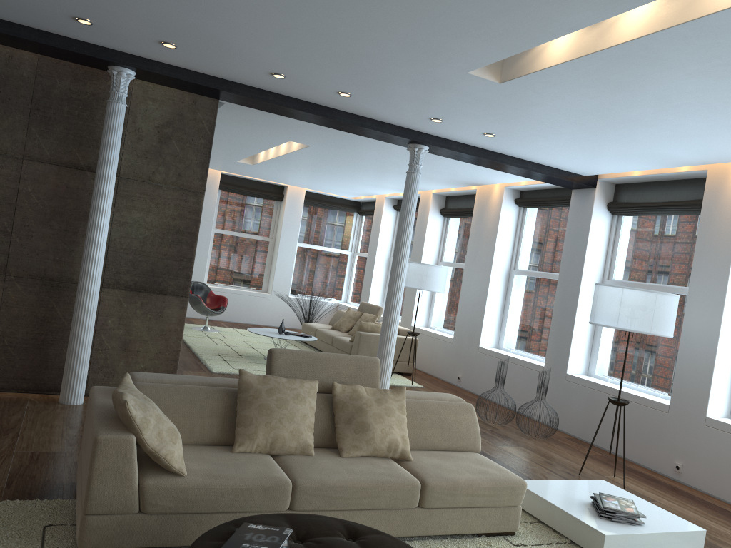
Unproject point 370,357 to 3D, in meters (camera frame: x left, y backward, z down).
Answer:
(-0.04, -4.31, 0.57)

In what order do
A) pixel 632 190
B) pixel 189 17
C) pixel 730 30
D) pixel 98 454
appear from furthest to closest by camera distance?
1. pixel 632 190
2. pixel 189 17
3. pixel 730 30
4. pixel 98 454

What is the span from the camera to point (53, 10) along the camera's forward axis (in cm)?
447

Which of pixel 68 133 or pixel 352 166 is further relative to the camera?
pixel 352 166

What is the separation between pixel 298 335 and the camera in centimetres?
918

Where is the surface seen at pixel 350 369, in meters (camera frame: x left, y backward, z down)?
(0.10, -4.20, 0.63)

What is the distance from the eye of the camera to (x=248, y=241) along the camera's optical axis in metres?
13.4

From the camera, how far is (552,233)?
8.59 meters

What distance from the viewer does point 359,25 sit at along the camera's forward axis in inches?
152

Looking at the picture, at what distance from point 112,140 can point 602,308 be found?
175 inches

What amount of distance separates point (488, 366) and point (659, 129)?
14.9ft

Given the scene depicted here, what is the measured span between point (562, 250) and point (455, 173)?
1.80m

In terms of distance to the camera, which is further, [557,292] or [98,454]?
[557,292]

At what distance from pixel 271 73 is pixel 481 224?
5.04 m

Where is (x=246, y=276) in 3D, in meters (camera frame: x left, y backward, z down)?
(2.53, -13.47, 0.05)

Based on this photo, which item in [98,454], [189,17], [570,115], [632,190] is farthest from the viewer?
[632,190]

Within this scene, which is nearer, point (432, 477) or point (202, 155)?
point (432, 477)

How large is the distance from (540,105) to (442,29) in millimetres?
1506

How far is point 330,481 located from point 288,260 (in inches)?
404

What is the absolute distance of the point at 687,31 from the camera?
3.25m

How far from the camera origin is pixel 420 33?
384cm

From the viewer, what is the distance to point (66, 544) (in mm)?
3009

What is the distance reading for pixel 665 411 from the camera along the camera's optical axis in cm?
621
